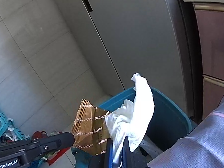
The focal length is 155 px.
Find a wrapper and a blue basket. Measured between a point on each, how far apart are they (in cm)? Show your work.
Wrapper: pixel (89, 129), depth: about 20.4 cm
Blue basket: pixel (5, 126), depth: about 85.6 cm
Offset in the image plane: about 73.2 cm
Depth offset = 85.6 - 20.4 = 65.2 cm
Distance = sqrt(offset in the image plane^2 + depth offset^2) = sqrt(73.2^2 + 65.2^2) = 98.0 cm
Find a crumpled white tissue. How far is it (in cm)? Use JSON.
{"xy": [135, 117], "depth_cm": 12.2}
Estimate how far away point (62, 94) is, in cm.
128.8
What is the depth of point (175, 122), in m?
0.268
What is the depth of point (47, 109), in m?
1.249
